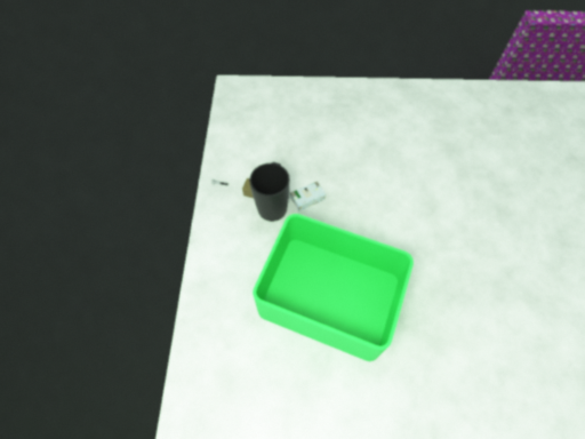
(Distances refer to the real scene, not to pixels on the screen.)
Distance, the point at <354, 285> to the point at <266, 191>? 28.1 centimetres
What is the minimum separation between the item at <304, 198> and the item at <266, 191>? 1.3 centimetres
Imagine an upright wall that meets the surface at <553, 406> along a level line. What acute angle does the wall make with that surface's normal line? 0°
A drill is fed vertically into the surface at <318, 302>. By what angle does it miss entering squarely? 0°
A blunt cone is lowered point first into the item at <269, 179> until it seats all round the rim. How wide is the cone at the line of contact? 7.4 centimetres
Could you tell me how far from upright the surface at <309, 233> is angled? 0°
